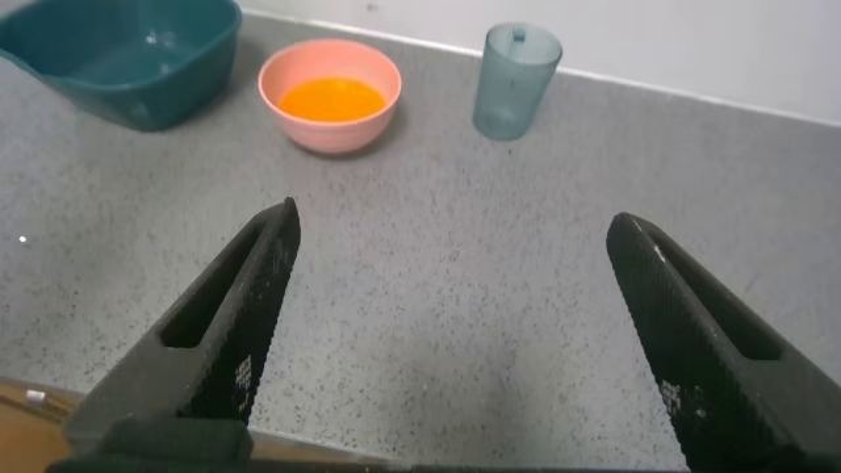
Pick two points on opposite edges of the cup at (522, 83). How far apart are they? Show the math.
Actual size ~ 7.3 cm
Endpoints: (480, 76), (546, 87)
Size in the image = sqrt((546 - 480)**2 + (87 - 76)**2) = 67 px
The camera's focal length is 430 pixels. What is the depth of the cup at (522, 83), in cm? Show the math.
Depth = focal length * actual size / size in the image = 430 * 7.3 / 67 = 46.9 cm
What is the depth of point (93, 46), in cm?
52.5
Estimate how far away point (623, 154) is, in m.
0.533
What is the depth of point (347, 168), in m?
0.477
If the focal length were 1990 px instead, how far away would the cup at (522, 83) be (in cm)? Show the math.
Depth = focal length * actual size / size in the image = 1990 * 7.3 / 67 = 216.8 cm
